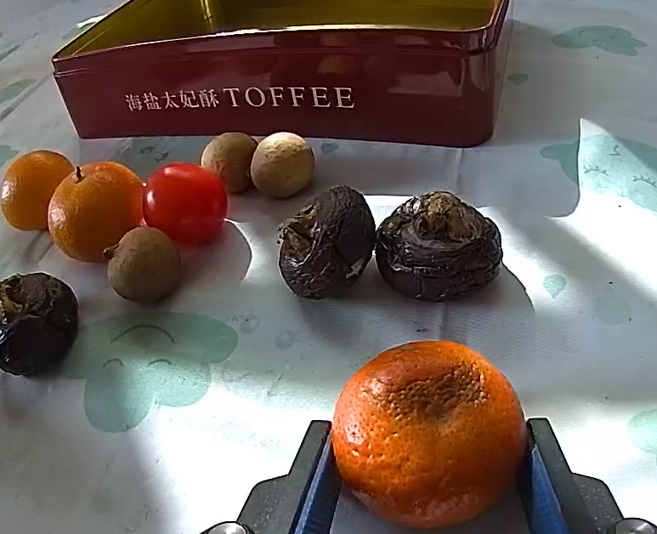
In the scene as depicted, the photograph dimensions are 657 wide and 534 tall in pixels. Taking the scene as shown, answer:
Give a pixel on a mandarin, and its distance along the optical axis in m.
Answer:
(431, 435), 0.094 m

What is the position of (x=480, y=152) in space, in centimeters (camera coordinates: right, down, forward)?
(6.0, -4.7, 20.2)

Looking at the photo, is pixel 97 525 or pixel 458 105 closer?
pixel 97 525

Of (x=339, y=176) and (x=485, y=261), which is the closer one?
(x=485, y=261)

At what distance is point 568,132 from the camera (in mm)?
205

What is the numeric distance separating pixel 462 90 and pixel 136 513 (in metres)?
0.180

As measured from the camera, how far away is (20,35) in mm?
546

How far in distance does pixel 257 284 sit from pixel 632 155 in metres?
0.160

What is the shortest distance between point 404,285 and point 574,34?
24.0cm

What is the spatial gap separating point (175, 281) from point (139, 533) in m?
0.084

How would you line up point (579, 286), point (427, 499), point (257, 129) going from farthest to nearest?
point (257, 129), point (579, 286), point (427, 499)

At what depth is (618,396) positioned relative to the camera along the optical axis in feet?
0.396

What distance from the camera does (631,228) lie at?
0.161 metres

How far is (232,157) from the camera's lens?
7.71 inches

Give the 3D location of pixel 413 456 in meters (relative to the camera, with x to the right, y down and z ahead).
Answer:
(0.015, 0.035, 0.093)

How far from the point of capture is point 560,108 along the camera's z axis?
0.220 meters

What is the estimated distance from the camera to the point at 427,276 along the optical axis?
0.144 metres

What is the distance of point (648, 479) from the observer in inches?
4.06
